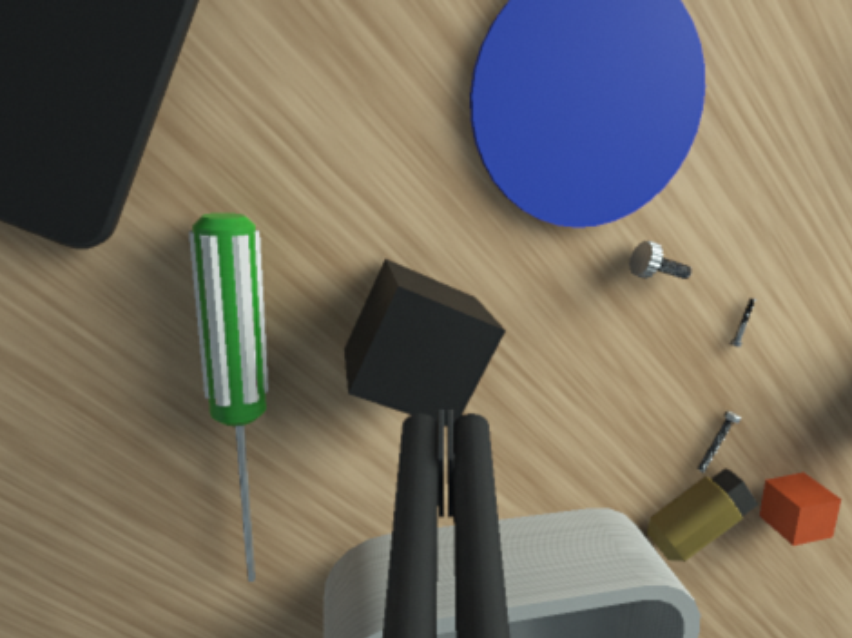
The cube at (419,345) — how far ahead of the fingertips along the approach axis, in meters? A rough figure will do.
0.05m
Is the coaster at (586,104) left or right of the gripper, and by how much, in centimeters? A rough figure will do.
5cm to the right
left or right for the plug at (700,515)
Right
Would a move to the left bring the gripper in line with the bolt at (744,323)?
Nope
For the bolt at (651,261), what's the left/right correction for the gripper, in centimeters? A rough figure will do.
8cm to the right
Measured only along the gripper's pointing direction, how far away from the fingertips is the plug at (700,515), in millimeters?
72mm
